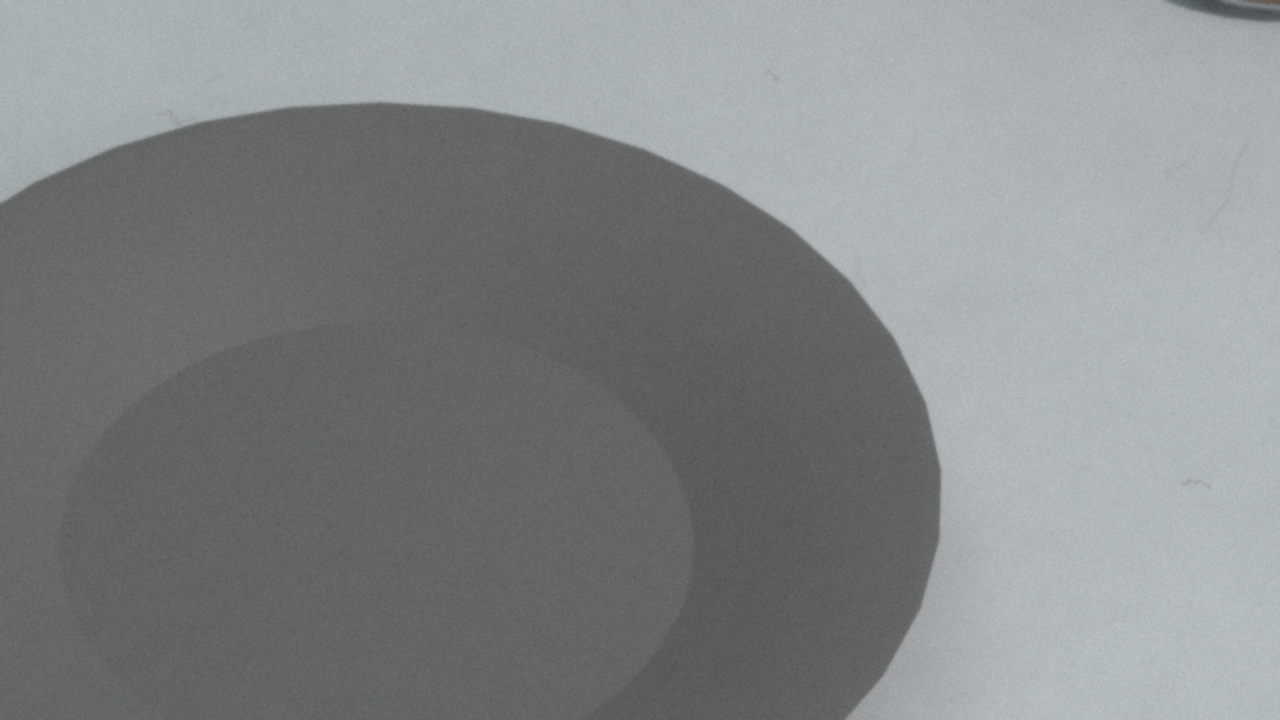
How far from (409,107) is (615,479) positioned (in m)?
0.086

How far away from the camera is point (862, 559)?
0.858m

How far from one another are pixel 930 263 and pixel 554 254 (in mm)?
68

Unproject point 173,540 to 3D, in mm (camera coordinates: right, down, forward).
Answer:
(-77, 30, 873)

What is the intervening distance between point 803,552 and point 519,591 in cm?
4.7

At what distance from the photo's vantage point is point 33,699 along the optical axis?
32.94 inches

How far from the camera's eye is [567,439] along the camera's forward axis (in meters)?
0.893

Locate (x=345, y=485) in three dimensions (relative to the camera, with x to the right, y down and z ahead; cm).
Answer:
(-4.9, 2.1, 88.4)

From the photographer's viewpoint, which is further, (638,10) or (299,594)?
(638,10)

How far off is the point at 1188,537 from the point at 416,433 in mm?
130

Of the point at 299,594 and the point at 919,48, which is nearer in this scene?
the point at 299,594

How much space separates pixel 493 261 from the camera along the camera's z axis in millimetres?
917

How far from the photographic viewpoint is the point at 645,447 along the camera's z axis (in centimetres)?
89.3

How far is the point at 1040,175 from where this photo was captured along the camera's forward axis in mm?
953

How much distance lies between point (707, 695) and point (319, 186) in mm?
133

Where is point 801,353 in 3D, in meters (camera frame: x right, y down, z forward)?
(0.027, -0.001, 0.894)

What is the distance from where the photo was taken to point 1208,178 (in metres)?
0.953

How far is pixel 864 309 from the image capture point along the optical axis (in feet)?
2.940

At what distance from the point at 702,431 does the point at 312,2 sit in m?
0.139

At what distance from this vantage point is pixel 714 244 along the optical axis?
0.911 m
